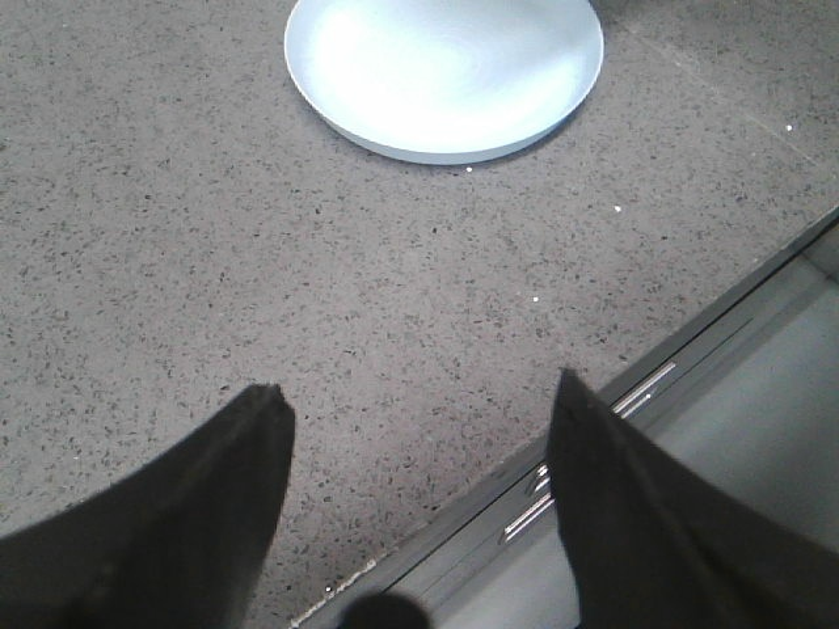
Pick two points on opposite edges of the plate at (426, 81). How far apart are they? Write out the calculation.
Real size ≈ 16.6 cm
Edge pixels: (294, 82), (594, 82)
Size in pixels = 594 - 294 = 300 px
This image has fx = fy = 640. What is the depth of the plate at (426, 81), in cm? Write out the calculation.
Distance from the camera = focal length · real size / size in pixels = 640 · 16.6 / 300 = 35.4 cm
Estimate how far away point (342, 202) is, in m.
0.34
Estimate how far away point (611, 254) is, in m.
0.32
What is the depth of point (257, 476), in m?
0.10
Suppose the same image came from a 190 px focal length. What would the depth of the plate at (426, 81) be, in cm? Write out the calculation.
Distance from the camera = focal length · real size / size in pixels = 190 · 16.6 / 300 = 10.5 cm
